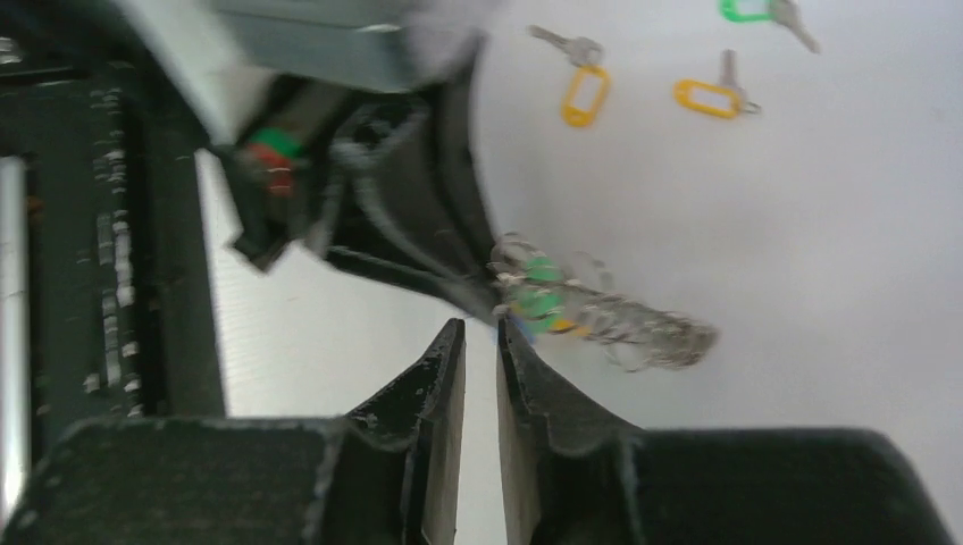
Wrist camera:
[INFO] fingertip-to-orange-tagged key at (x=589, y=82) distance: 246 mm
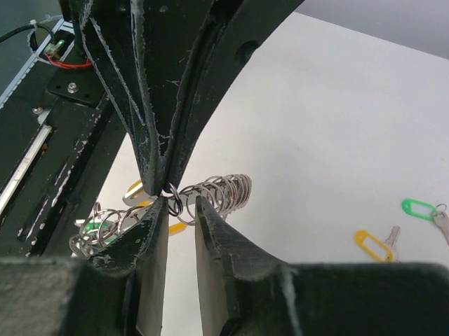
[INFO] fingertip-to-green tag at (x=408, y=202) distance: 394 mm
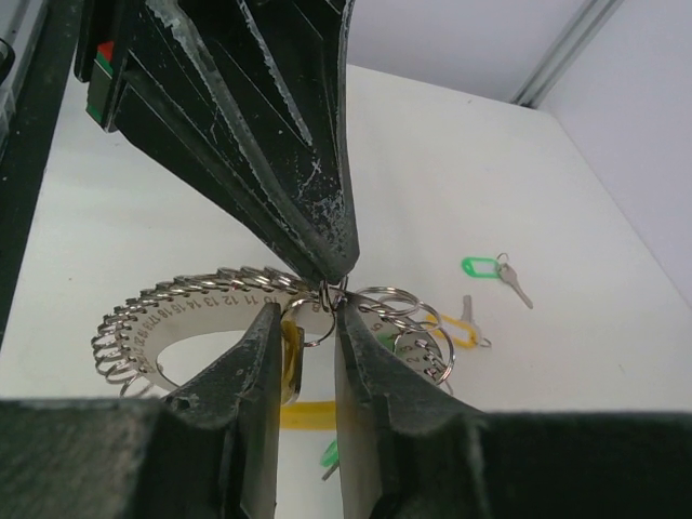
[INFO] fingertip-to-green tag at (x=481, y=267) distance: 365 mm
